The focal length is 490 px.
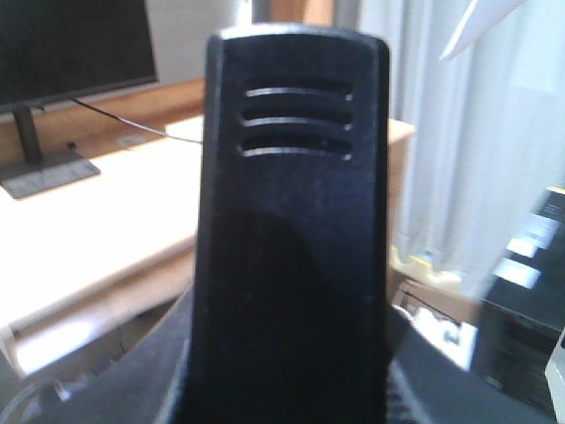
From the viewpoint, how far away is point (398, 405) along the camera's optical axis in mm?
68

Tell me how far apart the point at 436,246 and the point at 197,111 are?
1078mm

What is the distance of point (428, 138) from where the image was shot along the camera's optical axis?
1780mm

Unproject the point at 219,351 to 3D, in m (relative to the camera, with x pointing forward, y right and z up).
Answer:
(0.078, -0.010, -0.022)

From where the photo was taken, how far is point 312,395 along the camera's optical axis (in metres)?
0.074

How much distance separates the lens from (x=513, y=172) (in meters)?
1.507

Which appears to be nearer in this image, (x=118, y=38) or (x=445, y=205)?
(x=118, y=38)

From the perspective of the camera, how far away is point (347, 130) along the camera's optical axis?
83 millimetres

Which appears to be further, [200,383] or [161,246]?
[161,246]

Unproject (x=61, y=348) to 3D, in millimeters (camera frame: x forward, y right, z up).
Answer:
(729, -321, -198)

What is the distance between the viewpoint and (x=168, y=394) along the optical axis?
6.7 cm

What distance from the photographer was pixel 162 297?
0.843 metres

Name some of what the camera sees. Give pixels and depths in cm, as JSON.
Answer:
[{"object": "black stapler", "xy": [292, 217], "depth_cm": 8.0}]

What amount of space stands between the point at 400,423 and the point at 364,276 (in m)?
0.028

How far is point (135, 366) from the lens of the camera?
0.074 meters

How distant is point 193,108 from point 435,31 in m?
0.835

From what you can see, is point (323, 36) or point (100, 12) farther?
point (100, 12)
